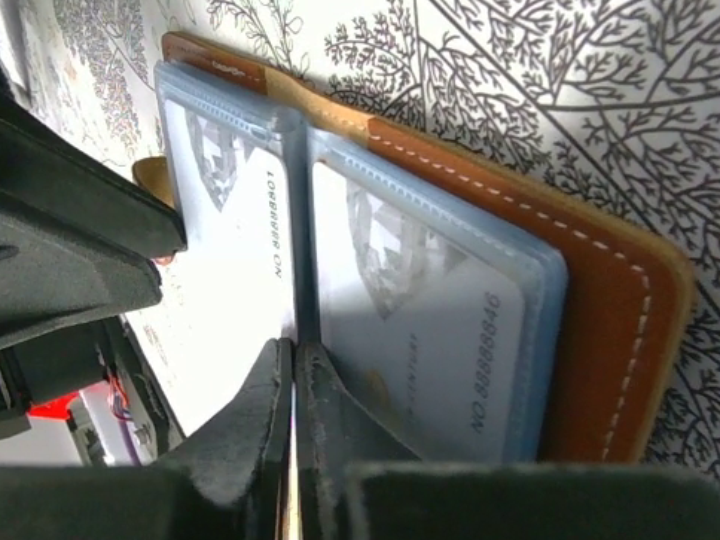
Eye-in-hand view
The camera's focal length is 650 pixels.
Pick the nearer of pixel (x=88, y=375) and pixel (x=240, y=432). Tell me briefly.
From the camera's viewpoint, the closer of pixel (x=88, y=375) and pixel (x=240, y=432) is pixel (x=240, y=432).

Please compare pixel (x=49, y=27) and pixel (x=113, y=64) and say which is nearer to the camera. Tell me briefly.
Of the two, pixel (x=49, y=27) and pixel (x=113, y=64), the one nearest the camera is pixel (x=113, y=64).

Work out how far pixel (x=411, y=255) is from the camera's viewpoint. Tell me briefly.
Pixel (x=411, y=255) appears at a camera distance of 4.0 inches.

dist pixel (x=268, y=450) to pixel (x=411, y=255)? Tell me briefly.
In the real scene, pixel (x=268, y=450) and pixel (x=411, y=255) are separated by 1.5 inches, point to point.

Less than 2.1 inches between the lens and pixel (x=268, y=450)? (Y/N)
N

Range to pixel (x=670, y=237)? Tell me briefly.
Pixel (x=670, y=237) sits 3.1 inches from the camera.

